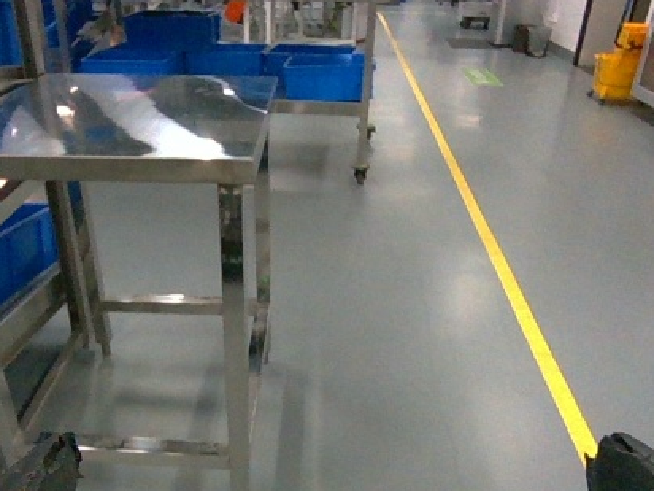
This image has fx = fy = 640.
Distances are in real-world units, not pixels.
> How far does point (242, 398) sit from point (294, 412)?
approximately 0.51 m
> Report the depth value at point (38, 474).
approximately 0.08 m
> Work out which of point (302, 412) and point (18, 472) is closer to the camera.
point (18, 472)
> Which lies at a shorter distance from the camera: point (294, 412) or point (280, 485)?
point (280, 485)
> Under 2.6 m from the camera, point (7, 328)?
yes
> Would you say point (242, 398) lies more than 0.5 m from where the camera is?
yes
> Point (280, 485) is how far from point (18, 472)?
approximately 1.39 m
